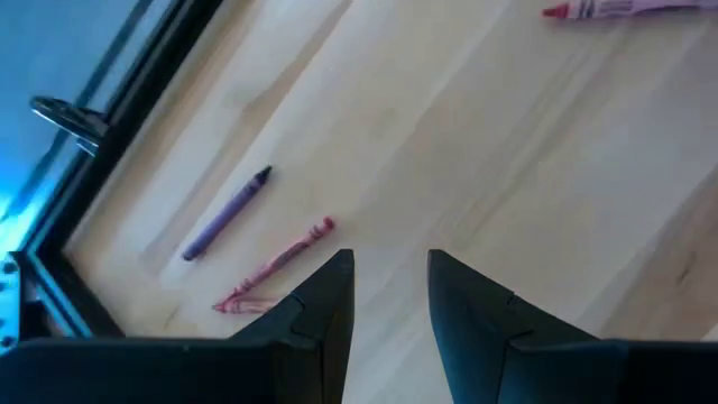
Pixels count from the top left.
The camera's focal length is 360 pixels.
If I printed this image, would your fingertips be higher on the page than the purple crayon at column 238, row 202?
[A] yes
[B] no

[B]

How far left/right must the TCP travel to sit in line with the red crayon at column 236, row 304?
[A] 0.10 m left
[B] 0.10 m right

[A]

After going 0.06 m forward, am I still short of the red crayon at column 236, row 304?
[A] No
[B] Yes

[B]

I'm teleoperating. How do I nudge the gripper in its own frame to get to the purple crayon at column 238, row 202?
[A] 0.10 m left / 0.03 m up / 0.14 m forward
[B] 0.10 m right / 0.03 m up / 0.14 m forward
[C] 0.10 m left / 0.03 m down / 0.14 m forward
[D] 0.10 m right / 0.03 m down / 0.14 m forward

[C]

